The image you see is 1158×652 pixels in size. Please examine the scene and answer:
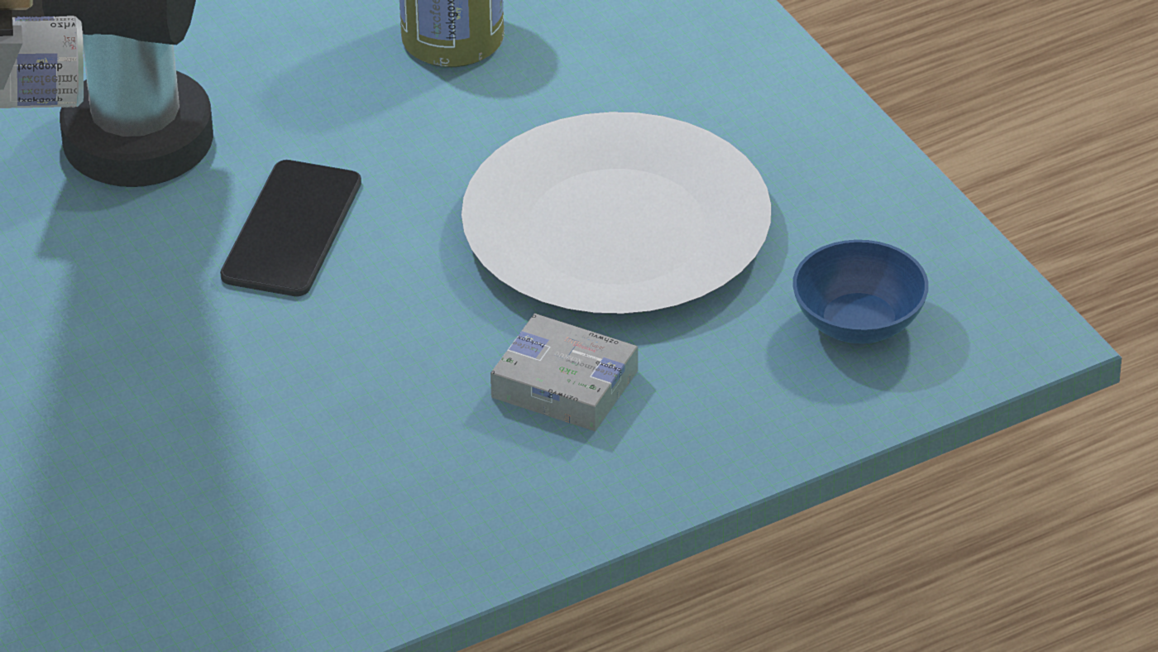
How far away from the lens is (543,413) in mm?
3306

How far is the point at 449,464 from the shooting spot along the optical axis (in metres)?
3.268

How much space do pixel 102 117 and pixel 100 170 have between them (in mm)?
43

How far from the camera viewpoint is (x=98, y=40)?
3449 mm

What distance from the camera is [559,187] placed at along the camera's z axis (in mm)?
3501

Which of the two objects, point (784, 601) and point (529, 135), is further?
point (784, 601)

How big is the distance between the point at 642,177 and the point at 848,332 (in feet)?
0.894

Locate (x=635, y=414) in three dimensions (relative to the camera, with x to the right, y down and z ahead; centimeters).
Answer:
(4.3, 6.8, 330.6)

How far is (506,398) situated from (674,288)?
0.574 feet

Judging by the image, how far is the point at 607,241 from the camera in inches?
135.86

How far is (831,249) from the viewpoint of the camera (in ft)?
11.130

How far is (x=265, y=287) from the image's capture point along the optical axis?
3413 mm

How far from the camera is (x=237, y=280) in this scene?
11.211 ft

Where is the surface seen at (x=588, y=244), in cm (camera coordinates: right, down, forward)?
(0.8, -6.5, 344.8)

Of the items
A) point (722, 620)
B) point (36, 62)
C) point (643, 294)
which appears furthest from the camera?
point (722, 620)

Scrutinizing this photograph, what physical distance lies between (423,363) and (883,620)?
903 mm

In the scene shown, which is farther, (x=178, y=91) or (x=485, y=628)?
(x=178, y=91)
